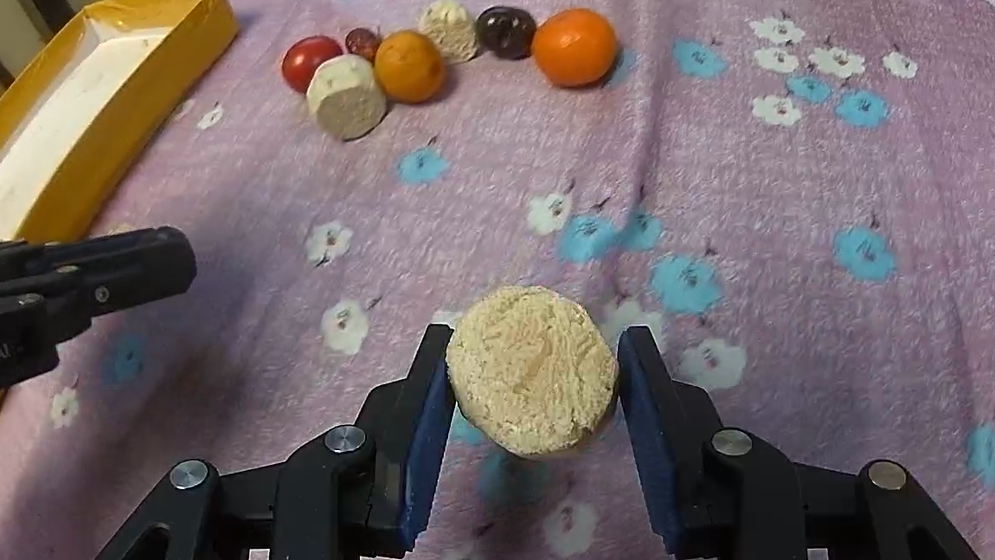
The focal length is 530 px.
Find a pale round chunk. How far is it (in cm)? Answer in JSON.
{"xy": [531, 380], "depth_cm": 9.9}
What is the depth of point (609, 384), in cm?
9.8
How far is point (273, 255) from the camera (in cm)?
19.1
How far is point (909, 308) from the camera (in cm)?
13.7
